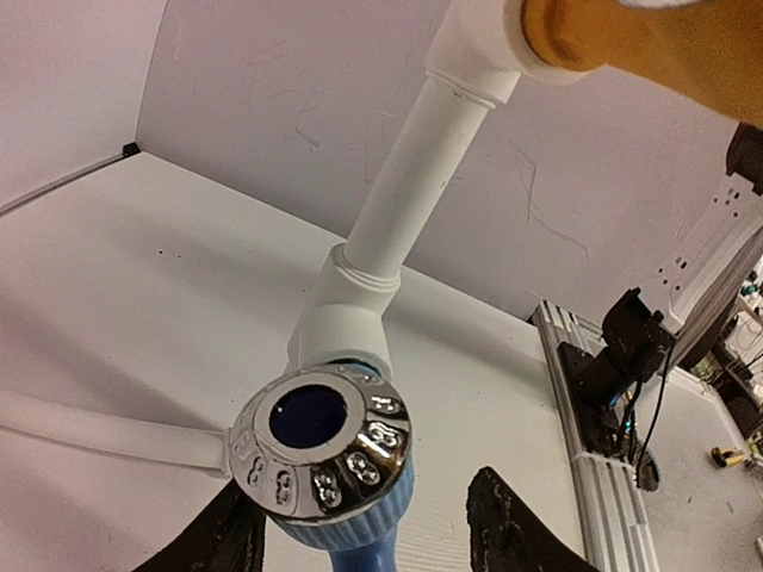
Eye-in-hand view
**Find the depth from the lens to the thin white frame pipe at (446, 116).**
Close to 130 mm.

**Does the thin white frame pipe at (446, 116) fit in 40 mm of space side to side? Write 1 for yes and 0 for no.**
1

